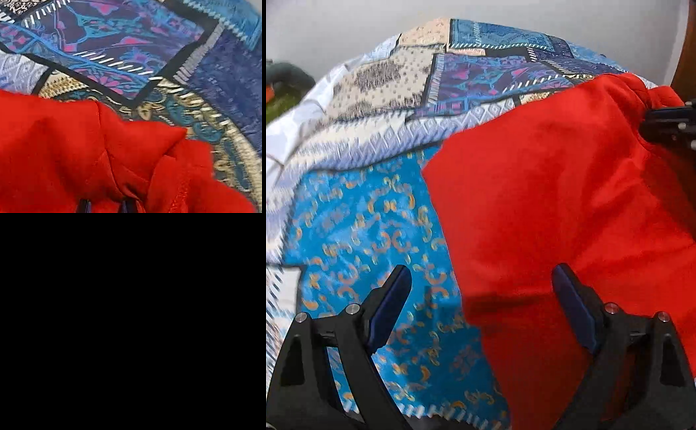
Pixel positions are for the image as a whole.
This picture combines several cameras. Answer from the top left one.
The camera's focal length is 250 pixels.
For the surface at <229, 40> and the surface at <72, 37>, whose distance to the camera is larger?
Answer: the surface at <229, 40>
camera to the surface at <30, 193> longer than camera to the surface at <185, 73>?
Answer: no
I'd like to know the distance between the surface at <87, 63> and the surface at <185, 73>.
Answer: about 9.7cm
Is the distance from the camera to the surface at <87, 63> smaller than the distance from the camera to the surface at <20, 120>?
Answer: no
